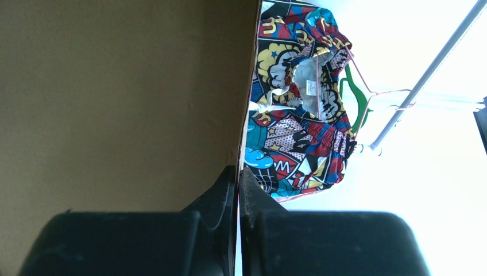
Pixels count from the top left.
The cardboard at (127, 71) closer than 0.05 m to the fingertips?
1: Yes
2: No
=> 2
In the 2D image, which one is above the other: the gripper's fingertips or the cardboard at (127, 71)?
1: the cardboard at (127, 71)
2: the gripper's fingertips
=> 1
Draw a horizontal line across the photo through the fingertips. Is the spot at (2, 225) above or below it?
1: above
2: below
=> 2
